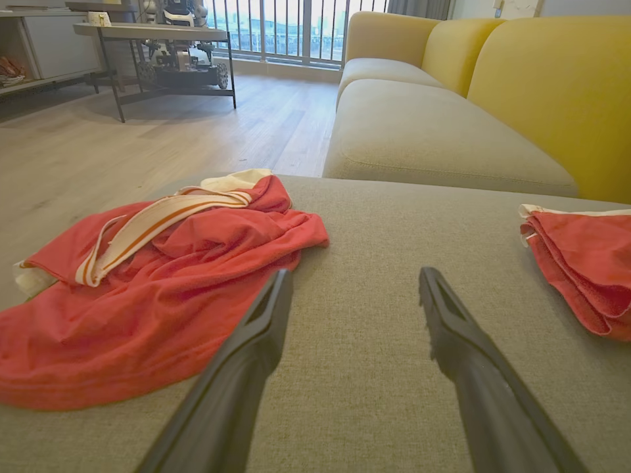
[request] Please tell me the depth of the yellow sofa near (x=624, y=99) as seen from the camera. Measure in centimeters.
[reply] 58.9 centimeters
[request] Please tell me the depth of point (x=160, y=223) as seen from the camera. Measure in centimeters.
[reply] 28.7 centimeters
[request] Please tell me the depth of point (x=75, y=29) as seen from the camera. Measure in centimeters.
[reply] 179.2 centimeters
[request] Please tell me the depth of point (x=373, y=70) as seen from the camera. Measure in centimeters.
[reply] 182.8 centimeters
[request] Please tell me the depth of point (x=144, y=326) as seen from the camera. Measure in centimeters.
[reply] 20.1 centimeters
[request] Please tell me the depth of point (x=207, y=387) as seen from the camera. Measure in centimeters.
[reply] 6.6 centimeters
